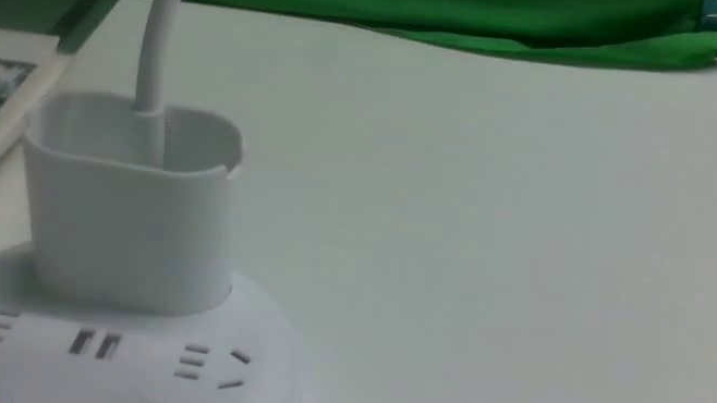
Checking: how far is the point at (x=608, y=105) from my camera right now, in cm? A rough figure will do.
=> 57 cm
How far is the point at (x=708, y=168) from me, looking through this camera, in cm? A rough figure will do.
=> 52 cm
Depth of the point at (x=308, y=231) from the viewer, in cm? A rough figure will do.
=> 43 cm
